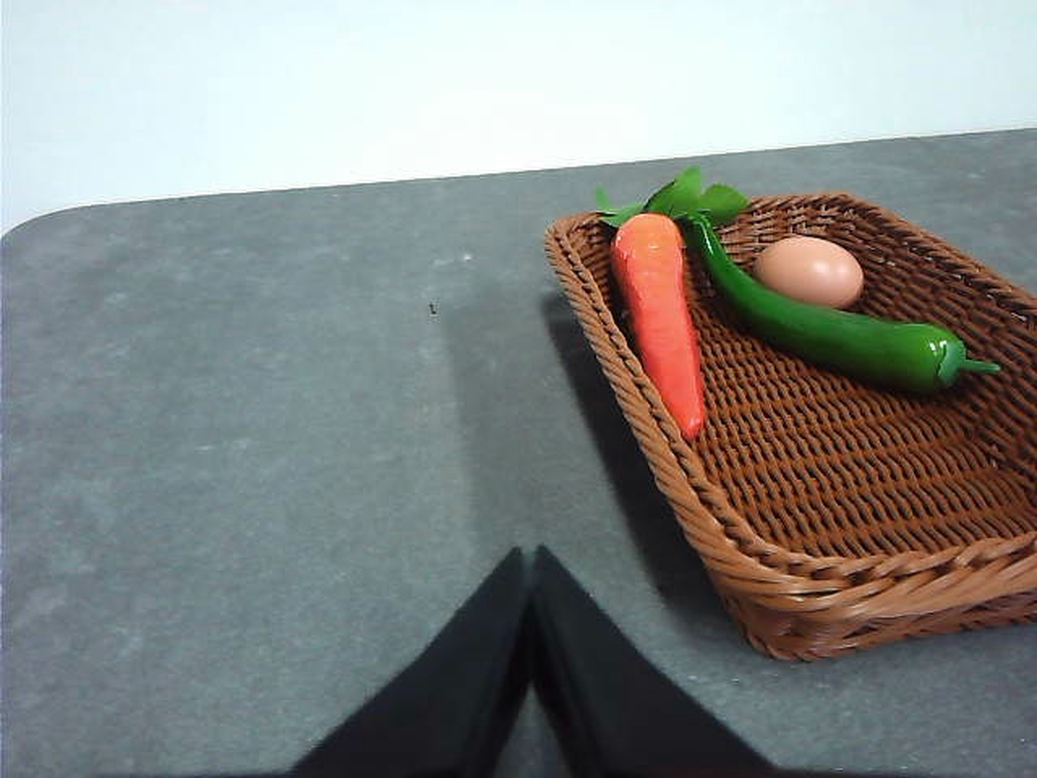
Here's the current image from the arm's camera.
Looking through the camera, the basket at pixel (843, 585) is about 0.19 meters away.
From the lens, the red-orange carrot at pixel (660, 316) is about 0.36 meters away.
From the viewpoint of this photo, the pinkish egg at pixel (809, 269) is 0.40 meters away.
